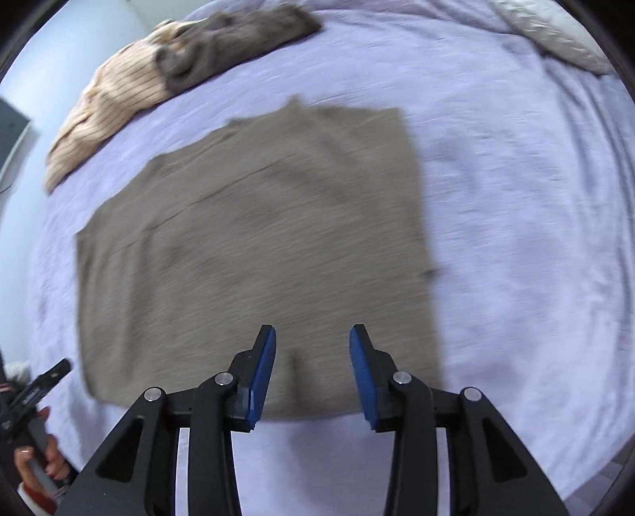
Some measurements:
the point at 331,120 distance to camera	0.200 metres
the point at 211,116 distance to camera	0.260 metres
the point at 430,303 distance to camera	0.146 metres
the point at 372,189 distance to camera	0.171 metres
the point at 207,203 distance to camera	0.206 metres
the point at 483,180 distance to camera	0.158 metres
